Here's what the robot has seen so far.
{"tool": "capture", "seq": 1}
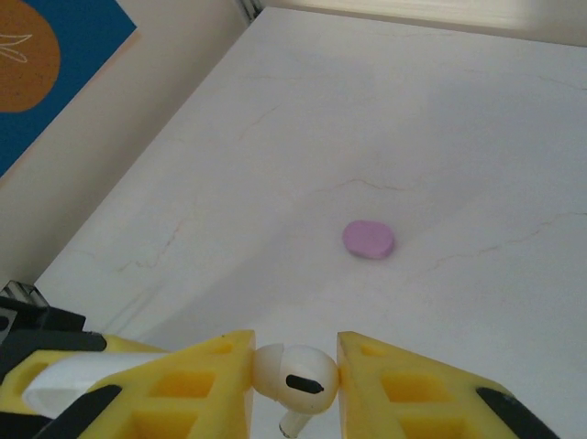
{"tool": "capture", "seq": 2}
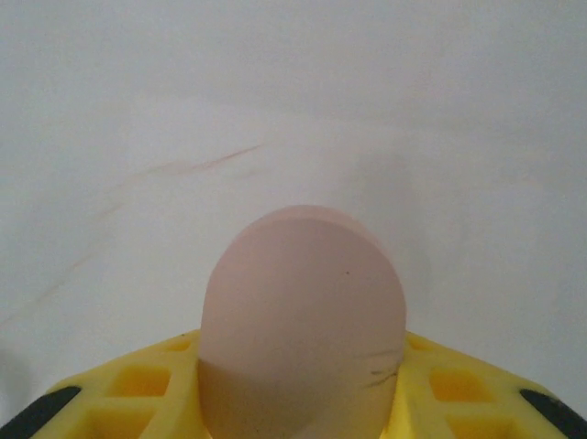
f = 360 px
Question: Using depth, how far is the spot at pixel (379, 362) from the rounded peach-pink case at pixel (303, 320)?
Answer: About 0.7 in

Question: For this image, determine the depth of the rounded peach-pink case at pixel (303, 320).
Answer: About 2.6 in

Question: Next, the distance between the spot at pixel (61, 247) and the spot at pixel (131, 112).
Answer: About 3.2 in

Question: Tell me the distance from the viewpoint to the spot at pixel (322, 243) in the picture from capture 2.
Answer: About 2.7 in

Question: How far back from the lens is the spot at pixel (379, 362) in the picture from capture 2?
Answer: About 2.7 in

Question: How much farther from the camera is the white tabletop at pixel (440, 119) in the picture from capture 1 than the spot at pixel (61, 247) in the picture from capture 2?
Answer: 11.5 in

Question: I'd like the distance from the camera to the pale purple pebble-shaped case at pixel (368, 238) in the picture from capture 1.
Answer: About 16.4 in

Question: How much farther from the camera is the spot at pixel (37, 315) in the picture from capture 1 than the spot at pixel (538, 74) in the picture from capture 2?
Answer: 1.0 in

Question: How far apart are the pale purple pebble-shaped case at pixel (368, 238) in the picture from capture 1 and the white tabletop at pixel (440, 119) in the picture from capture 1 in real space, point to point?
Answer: About 8.0 in

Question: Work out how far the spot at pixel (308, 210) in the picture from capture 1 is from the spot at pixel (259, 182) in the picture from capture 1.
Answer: About 3.8 in

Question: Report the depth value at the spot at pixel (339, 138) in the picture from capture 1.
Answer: About 20.8 in

